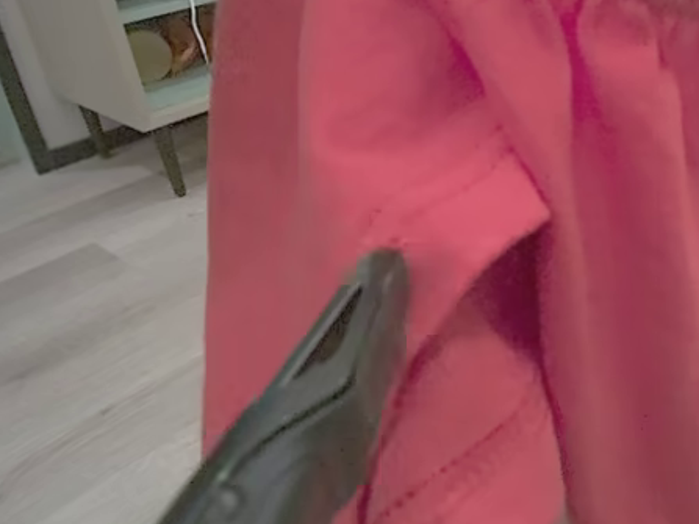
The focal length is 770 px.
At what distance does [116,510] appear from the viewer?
2.879 ft

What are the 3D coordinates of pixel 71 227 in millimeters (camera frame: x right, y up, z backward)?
(-444, 64, -1448)

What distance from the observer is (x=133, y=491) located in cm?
89.6

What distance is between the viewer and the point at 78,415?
3.325 feet

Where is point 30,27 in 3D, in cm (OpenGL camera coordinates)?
(-59.5, 45.4, -162.9)

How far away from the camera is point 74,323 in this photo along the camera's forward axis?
1186 millimetres

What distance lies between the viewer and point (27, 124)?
168.4 cm

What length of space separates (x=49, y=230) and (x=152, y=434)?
0.62 m

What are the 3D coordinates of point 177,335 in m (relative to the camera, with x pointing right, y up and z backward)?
(-0.212, -0.091, -1.126)

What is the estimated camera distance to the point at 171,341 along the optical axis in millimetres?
1115

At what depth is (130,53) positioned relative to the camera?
4.922 ft

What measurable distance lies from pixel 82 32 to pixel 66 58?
9.9cm

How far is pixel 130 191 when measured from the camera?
1.55m

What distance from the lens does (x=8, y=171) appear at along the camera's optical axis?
1.75 m
